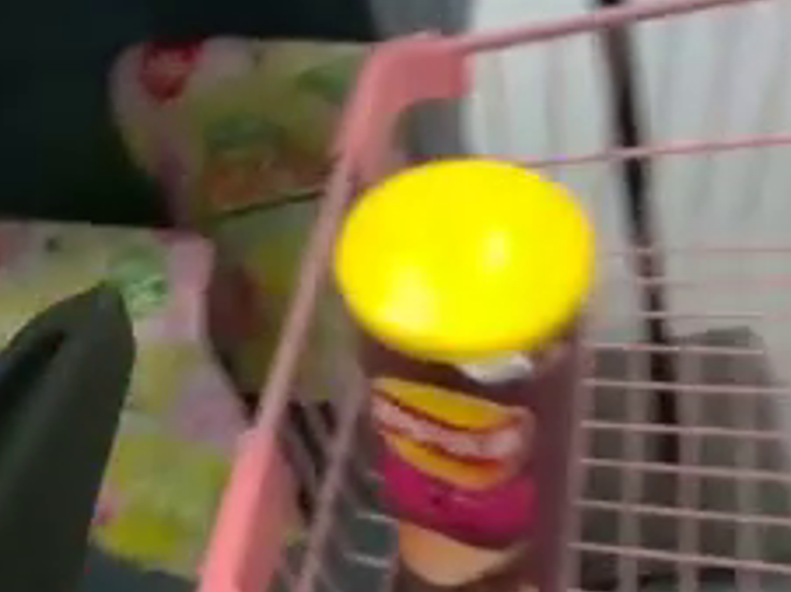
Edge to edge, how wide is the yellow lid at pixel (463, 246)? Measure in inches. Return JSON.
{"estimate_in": 2.6}
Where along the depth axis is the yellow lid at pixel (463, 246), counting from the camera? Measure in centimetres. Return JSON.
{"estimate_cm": 29.3}
